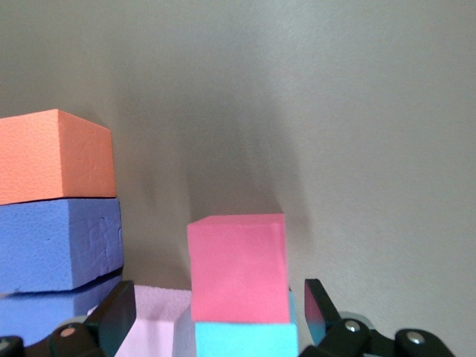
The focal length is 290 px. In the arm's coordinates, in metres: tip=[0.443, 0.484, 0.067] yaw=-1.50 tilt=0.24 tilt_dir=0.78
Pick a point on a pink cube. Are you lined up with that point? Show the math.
Pink cube: pixel (236, 252)
Where the gripper would land: (220, 284)
Gap right in the picture ≈ 0.010 m
Gap up in the picture ≈ 0.018 m
Picture right, in the arm's axes = (cos(yaw), sin(yaw)) = (cos(-1.50), sin(-1.50)) = (0.071, -0.997)
Picture up, in the arm's axes = (-sin(yaw), cos(yaw)) = (0.997, 0.071)
Move = gap right · picture right + gap up · picture up = 0.010 · (0.071, -0.997) + 0.018 · (0.997, 0.071) = (0.019, -0.009) m
Goal = tip + move = (0.443, 0.484) + (0.019, -0.009) = (0.462, 0.475) m
Distance to move = √(0.019² + (-0.009)²) = 0.021 m
Lined up (within 0.02 m)? 0.021 ≥ 0.02, so no
